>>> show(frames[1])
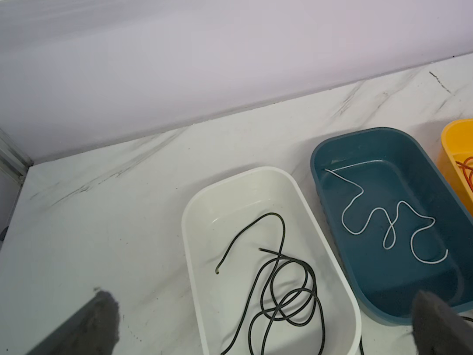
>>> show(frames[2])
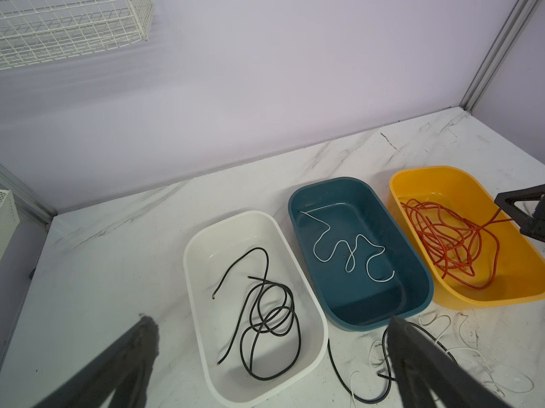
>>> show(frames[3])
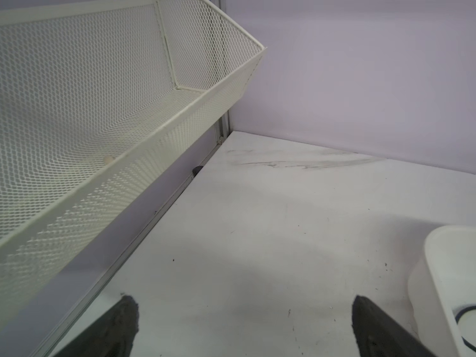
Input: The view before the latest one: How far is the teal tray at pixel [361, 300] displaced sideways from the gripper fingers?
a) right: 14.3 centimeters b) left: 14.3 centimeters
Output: a
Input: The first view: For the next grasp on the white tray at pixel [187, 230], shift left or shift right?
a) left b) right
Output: a
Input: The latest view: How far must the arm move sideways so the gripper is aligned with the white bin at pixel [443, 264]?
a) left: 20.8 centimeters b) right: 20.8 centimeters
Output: b
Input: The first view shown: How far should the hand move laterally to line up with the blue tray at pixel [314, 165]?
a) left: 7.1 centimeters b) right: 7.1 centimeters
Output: b
